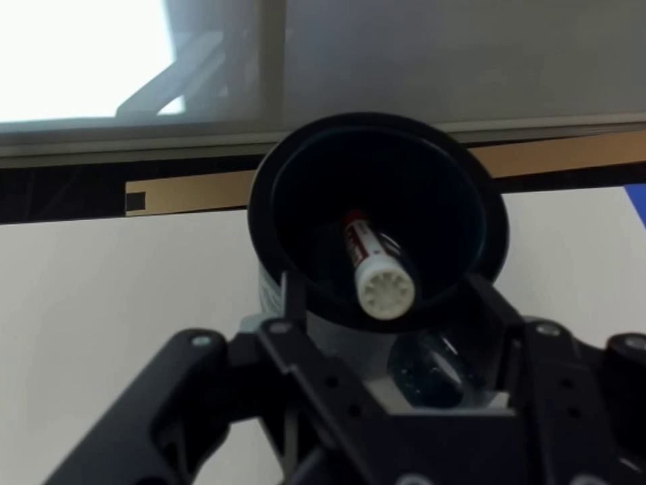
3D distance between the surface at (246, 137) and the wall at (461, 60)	55 cm
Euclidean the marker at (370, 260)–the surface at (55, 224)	20 cm
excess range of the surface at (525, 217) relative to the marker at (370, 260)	14 cm
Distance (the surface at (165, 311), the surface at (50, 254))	7 cm
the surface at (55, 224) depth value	28 cm
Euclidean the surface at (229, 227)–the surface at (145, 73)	89 cm
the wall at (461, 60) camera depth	117 cm
